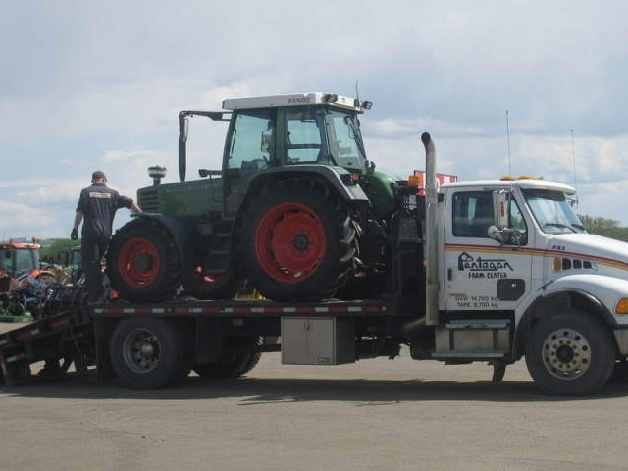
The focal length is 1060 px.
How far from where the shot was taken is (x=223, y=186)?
1360cm

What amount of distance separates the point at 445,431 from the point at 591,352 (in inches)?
102

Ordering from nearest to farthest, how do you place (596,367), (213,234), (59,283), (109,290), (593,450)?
(593,450), (596,367), (213,234), (109,290), (59,283)

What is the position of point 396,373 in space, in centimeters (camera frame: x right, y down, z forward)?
(117, 195, 1505)

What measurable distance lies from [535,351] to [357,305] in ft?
6.87

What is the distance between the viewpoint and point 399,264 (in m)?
12.4

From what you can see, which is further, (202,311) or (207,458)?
(202,311)

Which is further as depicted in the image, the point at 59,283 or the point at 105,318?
the point at 59,283

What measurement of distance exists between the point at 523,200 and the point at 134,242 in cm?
505

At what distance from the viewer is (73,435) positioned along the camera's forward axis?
975 cm

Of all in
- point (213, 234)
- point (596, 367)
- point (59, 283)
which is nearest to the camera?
point (596, 367)

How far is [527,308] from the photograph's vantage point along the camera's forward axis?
11.7 m

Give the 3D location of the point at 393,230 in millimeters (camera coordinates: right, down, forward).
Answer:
(944, -64, 12568)

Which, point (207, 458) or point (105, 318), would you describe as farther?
point (105, 318)

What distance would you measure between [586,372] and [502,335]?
3.32 ft

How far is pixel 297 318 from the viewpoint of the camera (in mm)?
12569

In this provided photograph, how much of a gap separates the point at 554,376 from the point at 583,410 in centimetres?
109

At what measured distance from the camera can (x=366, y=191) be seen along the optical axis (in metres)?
13.1

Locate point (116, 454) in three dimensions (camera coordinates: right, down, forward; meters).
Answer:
(-1.62, 1.79, 8.69)

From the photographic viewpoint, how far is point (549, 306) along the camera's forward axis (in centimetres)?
1187

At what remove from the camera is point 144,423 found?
34.1 ft

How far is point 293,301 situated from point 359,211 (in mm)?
1323

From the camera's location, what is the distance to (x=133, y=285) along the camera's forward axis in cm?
1381
